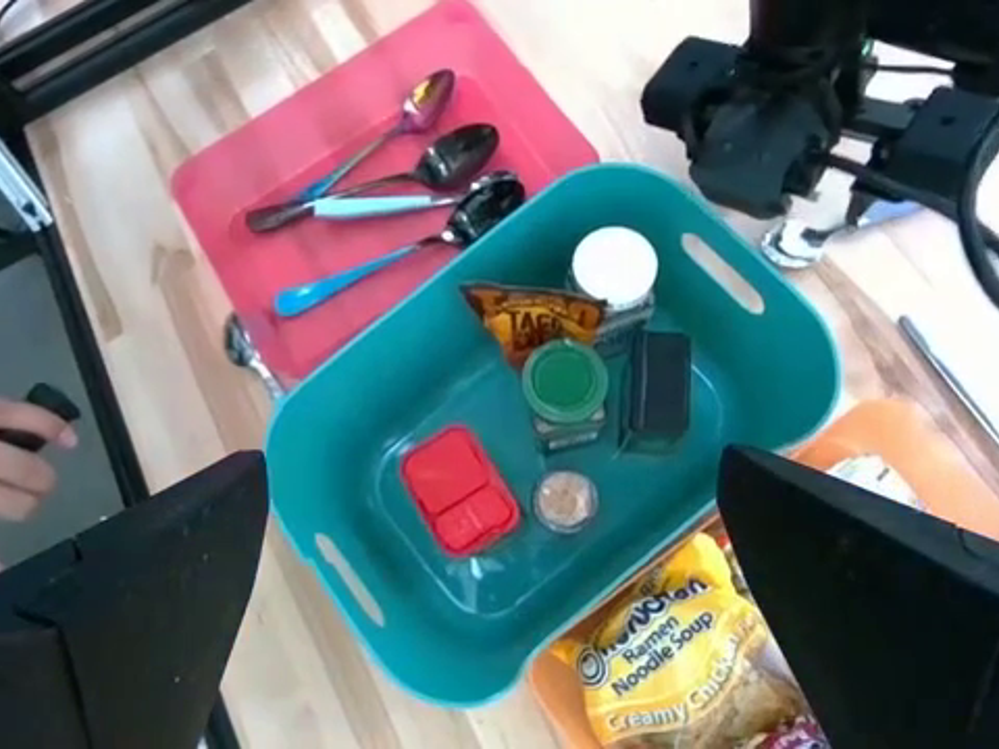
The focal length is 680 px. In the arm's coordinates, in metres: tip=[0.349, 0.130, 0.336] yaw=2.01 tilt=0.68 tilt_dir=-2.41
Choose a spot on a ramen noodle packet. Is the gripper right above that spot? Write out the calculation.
Ramen noodle packet: pixel (681, 650)
Going straight down, the gripper lands at: (583, 551)
Offset right in the picture ≈ 0.051 m
Offset up in the picture ≈ -0.054 m
Picture right, in the arm's axes = (cos(yaw), sin(yaw)) = (cos(2.01), sin(2.01)) = (-0.425, 0.905)
Picture up, in the arm's axes = (-sin(yaw), cos(yaw)) = (-0.905, -0.425)
Move = offset right × picture right + offset up × picture up = 0.051 × (-0.425, 0.905) + (-0.054) × (-0.905, -0.425) = (0.027, 0.069) m
New position = tip + move = (0.349, 0.130) + (0.027, 0.069) = (0.376, 0.199) m
Length of the move = √(0.027² + 0.069²) = 0.074 m
Lined up (within 0.02 m)? 0.074 ≥ 0.02, so no
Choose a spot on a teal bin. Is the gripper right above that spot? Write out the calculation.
Teal bin: pixel (762, 365)
Going straight down, the gripper lands at: (583, 551)
Offset right in the picture ≈ 0.106 m
Offset up in the picture ≈ 0.098 m
Picture right, in the arm's axes = (cos(yaw), sin(yaw)) = (cos(2.01), sin(2.01)) = (-0.425, 0.905)
Picture up, in the arm's axes = (-sin(yaw), cos(yaw)) = (-0.905, -0.425)
Move = offset right × picture right + offset up × picture up = 0.106 × (-0.425, 0.905) + 0.098 × (-0.905, -0.425) = (-0.134, 0.054) m
New position = tip + move = (0.349, 0.130) + (-0.134, 0.054) = (0.215, 0.184) m
Length of the move = √((-0.134)² + 0.054²) = 0.144 m
Lined up (within 0.02 m)? 0.144 ≥ 0.02, so no
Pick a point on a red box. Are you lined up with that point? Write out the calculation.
Red box: pixel (454, 485)
Going straight down, the gripper lands at: (583, 551)
Offset right in the picture ≈ -0.064 m
Offset up in the picture ≈ 0.032 m
Picture right, in the arm's axes = (cos(yaw), sin(yaw)) = (cos(2.01), sin(2.01)) = (-0.425, 0.905)
Picture up, in the arm's axes = (-sin(yaw), cos(yaw)) = (-0.905, -0.425)
Move = offset right × picture right + offset up × picture up = -0.064 × (-0.425, 0.905) + 0.032 × (-0.905, -0.425) = (-0.002, -0.072) m
New position = tip + move = (0.349, 0.130) + (-0.002, -0.072) = (0.347, 0.058) m
Length of the move = √((-0.002)² + (-0.072)²) = 0.072 m
Lined up (within 0.02 m)? 0.072 ≥ 0.02, so no
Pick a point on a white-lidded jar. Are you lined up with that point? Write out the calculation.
White-lidded jar: pixel (615, 265)
Going straight down, the gripper lands at: (583, 551)
Offset right in the picture ≈ 0.028 m
Offset up in the picture ≈ 0.146 m
Picture right, in the arm's axes = (cos(yaw), sin(yaw)) = (cos(2.01), sin(2.01)) = (-0.425, 0.905)
Picture up, in the arm's axes = (-sin(yaw), cos(yaw)) = (-0.905, -0.425)
Move = offset right × picture right + offset up × picture up = 0.028 × (-0.425, 0.905) + 0.146 × (-0.905, -0.425) = (-0.144, -0.037) m
New position = tip + move = (0.349, 0.130) + (-0.144, -0.037) = (0.205, 0.093) m
Length of the move = √((-0.144)² + (-0.037)²) = 0.149 m
Lined up (within 0.02 m)? 0.149 ≥ 0.02, so no
